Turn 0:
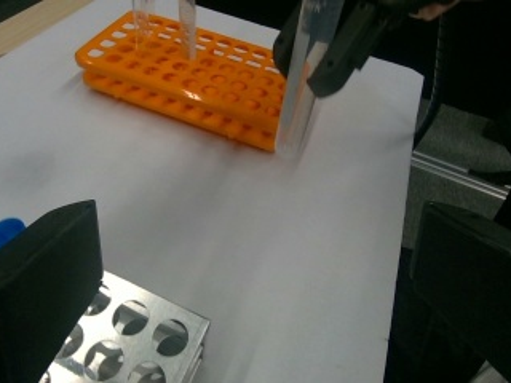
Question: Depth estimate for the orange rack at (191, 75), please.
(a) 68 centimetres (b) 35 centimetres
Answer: (b)

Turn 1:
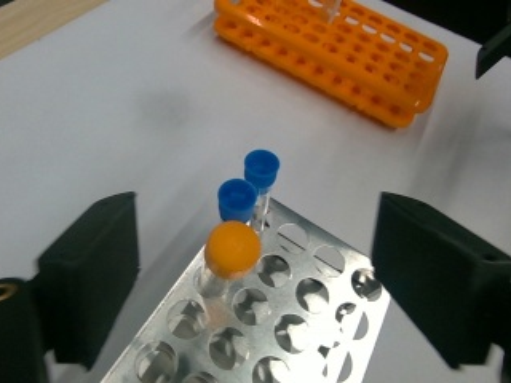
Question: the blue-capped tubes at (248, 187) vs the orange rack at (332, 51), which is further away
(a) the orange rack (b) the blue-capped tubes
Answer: (a)

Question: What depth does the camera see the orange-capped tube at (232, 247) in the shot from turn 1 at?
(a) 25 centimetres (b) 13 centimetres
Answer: (b)

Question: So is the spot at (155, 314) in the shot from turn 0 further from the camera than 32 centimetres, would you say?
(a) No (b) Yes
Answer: (a)

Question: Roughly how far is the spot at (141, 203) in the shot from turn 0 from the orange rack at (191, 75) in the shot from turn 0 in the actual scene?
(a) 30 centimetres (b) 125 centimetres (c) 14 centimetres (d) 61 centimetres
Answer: (c)

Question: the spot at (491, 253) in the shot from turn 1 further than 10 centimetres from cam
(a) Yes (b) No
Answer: (b)

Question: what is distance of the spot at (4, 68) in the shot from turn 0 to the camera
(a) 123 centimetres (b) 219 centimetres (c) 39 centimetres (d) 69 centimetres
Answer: (c)

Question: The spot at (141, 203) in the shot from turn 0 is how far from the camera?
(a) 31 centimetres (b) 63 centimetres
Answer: (a)

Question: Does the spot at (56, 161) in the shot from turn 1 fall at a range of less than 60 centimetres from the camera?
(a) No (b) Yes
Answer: (b)

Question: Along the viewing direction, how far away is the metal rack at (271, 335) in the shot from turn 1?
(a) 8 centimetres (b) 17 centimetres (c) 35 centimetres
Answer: (b)

